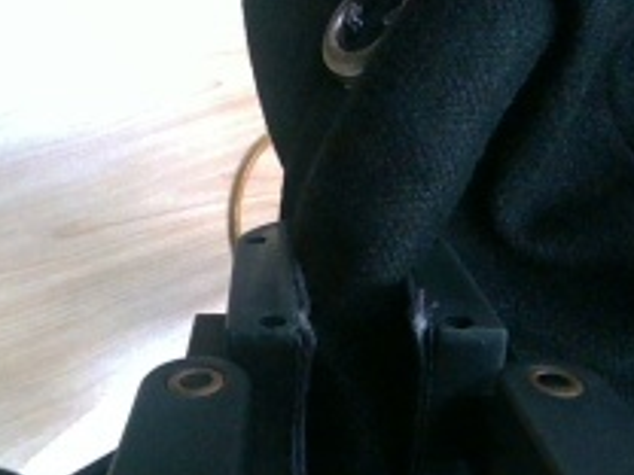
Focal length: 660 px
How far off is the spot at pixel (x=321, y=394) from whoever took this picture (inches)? 3.5 in
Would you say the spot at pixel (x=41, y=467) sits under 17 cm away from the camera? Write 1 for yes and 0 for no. 0
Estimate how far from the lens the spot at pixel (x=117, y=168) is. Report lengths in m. 0.374 m
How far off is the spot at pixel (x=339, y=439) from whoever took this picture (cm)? 8.8 cm
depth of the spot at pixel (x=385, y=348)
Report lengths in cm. 9.1 cm
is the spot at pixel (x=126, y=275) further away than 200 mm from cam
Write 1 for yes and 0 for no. 1
